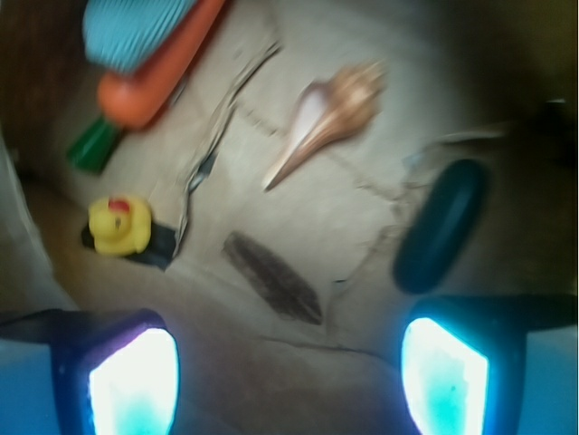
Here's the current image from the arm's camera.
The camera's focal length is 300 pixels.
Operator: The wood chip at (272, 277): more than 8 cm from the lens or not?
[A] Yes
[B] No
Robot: A
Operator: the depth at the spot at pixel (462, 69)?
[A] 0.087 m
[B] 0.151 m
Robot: B
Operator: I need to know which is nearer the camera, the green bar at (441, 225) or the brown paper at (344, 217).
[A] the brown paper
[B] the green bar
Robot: B
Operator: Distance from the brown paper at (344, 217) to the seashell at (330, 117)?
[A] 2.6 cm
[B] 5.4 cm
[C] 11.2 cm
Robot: B
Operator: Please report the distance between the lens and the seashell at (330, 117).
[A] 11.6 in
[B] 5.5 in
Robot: B
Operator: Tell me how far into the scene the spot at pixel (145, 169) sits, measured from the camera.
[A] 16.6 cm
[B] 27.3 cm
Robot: A
